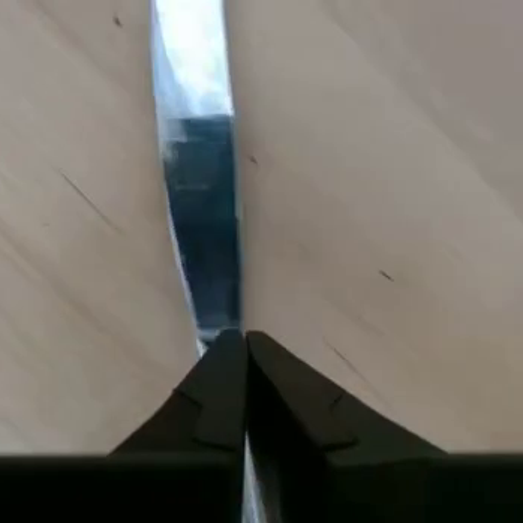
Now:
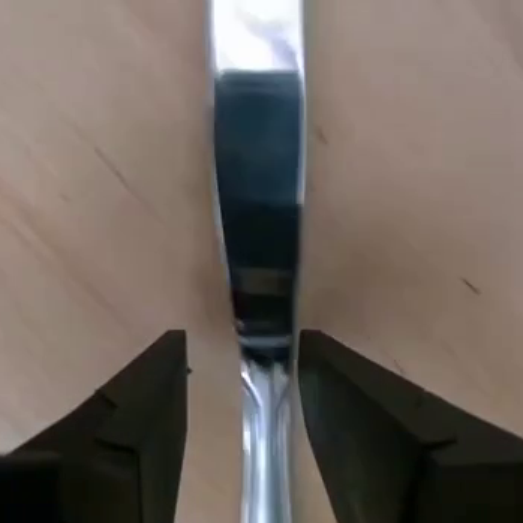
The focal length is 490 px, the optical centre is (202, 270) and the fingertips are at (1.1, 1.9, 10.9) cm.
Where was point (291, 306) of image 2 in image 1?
[239, 303]
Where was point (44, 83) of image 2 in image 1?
[23, 128]
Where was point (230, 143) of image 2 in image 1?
[177, 174]
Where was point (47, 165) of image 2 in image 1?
[29, 197]
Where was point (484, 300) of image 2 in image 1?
[403, 289]
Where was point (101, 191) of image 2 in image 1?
[75, 216]
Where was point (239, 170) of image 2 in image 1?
[187, 197]
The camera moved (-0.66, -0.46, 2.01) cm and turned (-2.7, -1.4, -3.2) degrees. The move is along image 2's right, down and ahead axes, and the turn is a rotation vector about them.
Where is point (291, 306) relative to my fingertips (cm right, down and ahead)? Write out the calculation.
In image 1: (239, 303)
Lens distortion: small
Without the rotation = (239, 303) rotated by (2.7, 1.4, 3.2) degrees = (250, 282)
Parallax in x = 250 - 291 = -41 px
Pixels from centre = 250 - 202 = 48 px
Depth = (focal length * move right - pixels from centre * move ahead) / parallax = (490 * (-0.66) - 48 * 2.01) / (-41) = (-323.4 - 96.48) / (-41) = -419.88 / (-41) = 10.2 cm
Right of the camera = (x - centre x) * depth / focal length = (291 - 202) * 10.2 / 490 = 1.9 cm
Down from the camera = (y - centre y) * depth / focal length = (306 - 270) * 10.2 / 490 = 0.7 cm
Offset = (right, down, depth) - fingertips = (1.9, 0.7, 10.2) - (1.1, 1.9, 10.9) = (0.8, -1.2, -0.7) cm
Between the fingers? maybe
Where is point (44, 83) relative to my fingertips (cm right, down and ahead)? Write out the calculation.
In image 1: (23, 128)
Lens distortion: small, but the parallax is too slight for a reliable depth
Estimated depth ≈ 10.5 cm
Right of the camera = (x - centre x) * depth / focal length = (44 - 202) * 10.5 / 490 = -3.4 cm
Down from the camera = (y - centre y) * depth / focal length = (83 - 270) * 10.5 / 490 = -4.0 cm
Offset = (right, down, depth) - fingertips = (-3.4, -4.0, 10.5) - (1.1, 1.9, 10.9) = (-4.5, -5.9, -0.4) cm
Between the fingers? no
